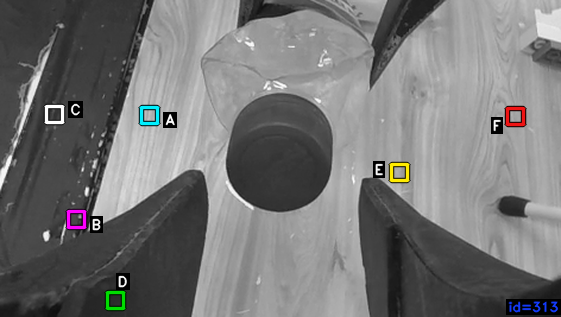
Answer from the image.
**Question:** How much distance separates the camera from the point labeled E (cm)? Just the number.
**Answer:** 48.1

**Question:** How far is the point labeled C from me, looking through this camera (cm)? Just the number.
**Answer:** 42.1

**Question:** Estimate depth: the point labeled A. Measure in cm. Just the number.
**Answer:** 44.1

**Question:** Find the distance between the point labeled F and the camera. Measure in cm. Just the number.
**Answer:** 53.7

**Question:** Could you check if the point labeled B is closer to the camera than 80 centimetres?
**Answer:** Yep

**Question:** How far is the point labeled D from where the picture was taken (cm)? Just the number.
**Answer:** 8.1

